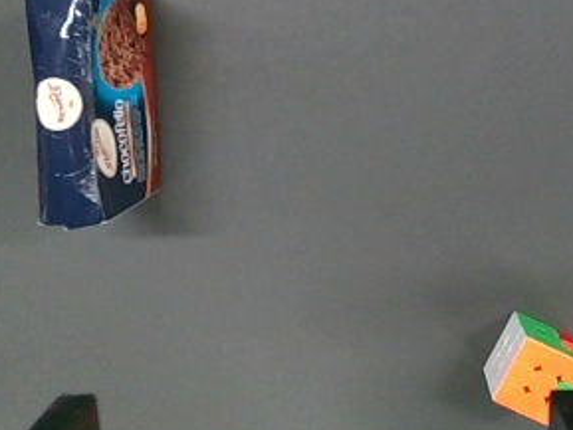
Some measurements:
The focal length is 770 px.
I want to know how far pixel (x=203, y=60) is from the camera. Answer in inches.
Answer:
approx. 23.1 in
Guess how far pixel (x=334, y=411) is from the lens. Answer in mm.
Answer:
approx. 654 mm
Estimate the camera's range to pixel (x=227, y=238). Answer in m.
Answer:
approx. 0.623 m
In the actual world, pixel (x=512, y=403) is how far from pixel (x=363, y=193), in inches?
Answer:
approx. 7.8 in
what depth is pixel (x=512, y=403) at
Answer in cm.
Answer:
approx. 58.9 cm
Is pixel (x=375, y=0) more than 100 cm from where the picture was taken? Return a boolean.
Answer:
false
